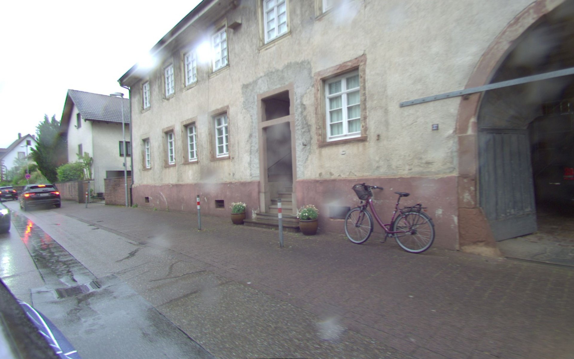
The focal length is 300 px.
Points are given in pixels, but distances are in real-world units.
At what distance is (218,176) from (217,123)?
1.90 metres

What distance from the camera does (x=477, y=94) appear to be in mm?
4784

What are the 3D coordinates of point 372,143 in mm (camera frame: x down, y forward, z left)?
(-689, 6086, -1825)

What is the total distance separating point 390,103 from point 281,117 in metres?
4.42

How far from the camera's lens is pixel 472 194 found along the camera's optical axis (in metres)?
4.76

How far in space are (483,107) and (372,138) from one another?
192 centimetres

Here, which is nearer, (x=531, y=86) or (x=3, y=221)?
(x=531, y=86)

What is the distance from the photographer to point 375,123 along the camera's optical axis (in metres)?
6.00

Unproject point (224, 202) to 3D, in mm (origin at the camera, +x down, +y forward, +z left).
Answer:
(814, 10333, 2008)

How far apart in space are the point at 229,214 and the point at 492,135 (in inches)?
288

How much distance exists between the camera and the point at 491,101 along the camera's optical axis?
513 cm

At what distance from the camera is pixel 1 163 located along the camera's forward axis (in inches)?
2270

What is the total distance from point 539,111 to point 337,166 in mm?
3830

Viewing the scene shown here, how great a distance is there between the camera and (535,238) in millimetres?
5189

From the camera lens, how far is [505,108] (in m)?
5.19

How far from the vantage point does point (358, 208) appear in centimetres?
585

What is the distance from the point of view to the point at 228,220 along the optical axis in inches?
383

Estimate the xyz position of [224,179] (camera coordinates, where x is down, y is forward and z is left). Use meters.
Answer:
(0.02, 9.92, 1.92)

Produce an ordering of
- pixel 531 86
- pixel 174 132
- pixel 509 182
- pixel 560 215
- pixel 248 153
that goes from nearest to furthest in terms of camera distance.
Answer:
pixel 509 182 < pixel 531 86 < pixel 560 215 < pixel 248 153 < pixel 174 132

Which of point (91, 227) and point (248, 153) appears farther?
point (91, 227)

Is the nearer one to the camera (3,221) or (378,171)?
(378,171)

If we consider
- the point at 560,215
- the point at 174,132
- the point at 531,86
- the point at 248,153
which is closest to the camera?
the point at 531,86

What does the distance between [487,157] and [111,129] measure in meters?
27.7
